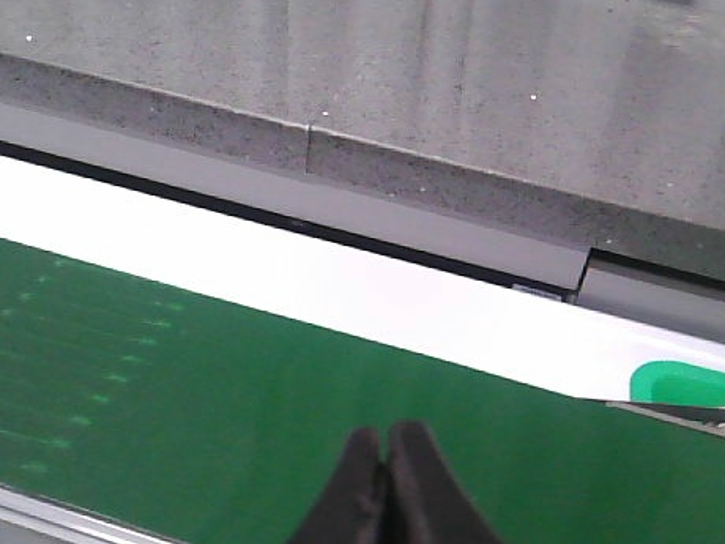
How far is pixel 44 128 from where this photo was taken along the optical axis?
632 mm

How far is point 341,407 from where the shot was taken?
37.6cm

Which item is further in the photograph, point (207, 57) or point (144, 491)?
point (207, 57)

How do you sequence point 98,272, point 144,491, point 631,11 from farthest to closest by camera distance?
point 631,11
point 98,272
point 144,491

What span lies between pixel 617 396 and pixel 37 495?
0.36m

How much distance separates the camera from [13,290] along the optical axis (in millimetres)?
420

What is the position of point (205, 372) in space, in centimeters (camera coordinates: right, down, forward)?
(-7.7, 5.0, 38.4)

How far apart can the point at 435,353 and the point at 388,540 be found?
1.432 feet

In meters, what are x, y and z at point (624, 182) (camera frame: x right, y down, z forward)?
(0.192, -0.066, 0.564)

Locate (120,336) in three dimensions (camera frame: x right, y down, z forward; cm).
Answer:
(-12.3, 3.3, 39.9)

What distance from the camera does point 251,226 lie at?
2.032 feet

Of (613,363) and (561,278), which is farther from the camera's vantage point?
(561,278)

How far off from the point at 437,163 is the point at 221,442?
0.924ft

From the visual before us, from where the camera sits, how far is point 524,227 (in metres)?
0.56

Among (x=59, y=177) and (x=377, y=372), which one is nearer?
(x=377, y=372)

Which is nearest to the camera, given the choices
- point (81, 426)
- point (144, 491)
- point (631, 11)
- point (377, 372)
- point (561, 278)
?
point (144, 491)

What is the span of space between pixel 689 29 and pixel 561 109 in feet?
1.26

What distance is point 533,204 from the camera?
551mm

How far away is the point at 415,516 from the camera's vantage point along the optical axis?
0.08 metres

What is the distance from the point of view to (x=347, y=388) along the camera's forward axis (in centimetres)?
38.6

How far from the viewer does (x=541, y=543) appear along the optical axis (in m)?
0.33

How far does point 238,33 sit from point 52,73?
17.5 cm

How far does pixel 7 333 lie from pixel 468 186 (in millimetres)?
315
